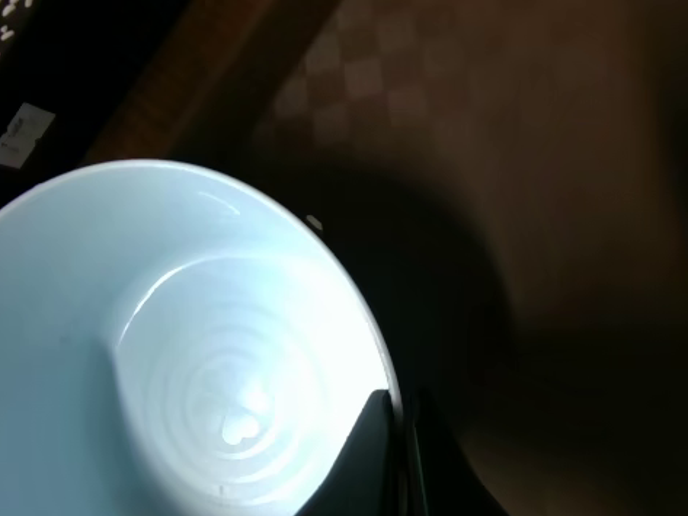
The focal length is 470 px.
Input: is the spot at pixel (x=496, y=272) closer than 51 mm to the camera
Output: No.
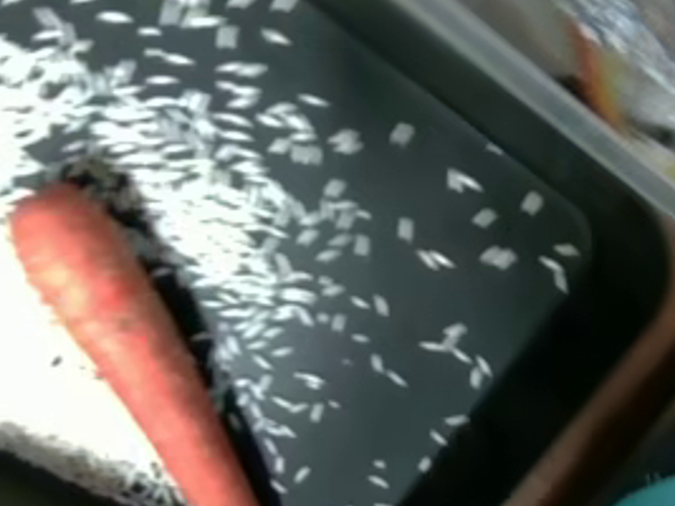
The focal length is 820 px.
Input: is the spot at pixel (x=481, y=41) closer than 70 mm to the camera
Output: No.
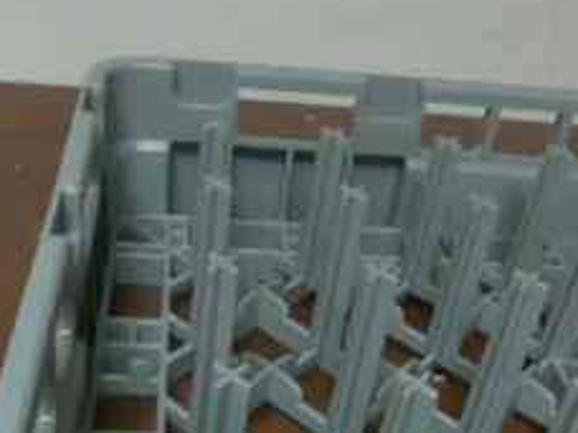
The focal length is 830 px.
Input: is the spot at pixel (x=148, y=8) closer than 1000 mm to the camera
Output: Yes.
